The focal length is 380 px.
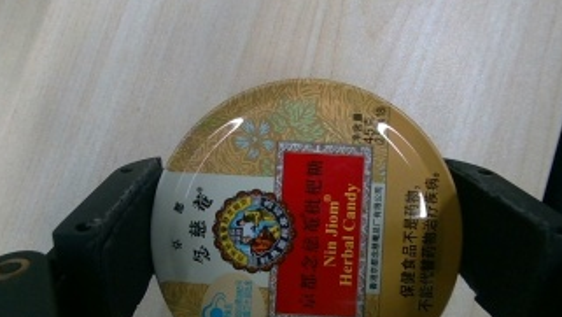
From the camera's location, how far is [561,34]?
0.128 m

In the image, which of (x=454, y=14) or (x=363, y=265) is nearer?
(x=363, y=265)

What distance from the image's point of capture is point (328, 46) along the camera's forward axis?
12.4cm

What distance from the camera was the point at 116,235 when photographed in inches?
2.73

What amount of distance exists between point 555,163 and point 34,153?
23.2 centimetres

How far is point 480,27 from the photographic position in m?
0.127

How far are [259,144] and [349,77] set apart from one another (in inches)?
2.22

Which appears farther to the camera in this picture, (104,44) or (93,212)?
(104,44)

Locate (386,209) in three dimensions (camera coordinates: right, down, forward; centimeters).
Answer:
(2.2, 1.1, 8.0)

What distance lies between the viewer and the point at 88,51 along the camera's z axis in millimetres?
120

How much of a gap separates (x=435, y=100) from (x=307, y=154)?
0.066m

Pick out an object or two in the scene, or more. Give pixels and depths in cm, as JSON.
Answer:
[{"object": "tin", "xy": [307, 228], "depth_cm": 8.0}]

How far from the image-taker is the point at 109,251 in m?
0.067

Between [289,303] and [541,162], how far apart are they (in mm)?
100

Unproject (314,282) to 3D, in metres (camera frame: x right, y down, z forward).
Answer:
(0.007, 0.026, 0.080)

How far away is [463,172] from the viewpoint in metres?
0.090

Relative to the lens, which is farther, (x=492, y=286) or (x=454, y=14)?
(x=454, y=14)

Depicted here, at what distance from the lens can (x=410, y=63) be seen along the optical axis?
0.411 ft
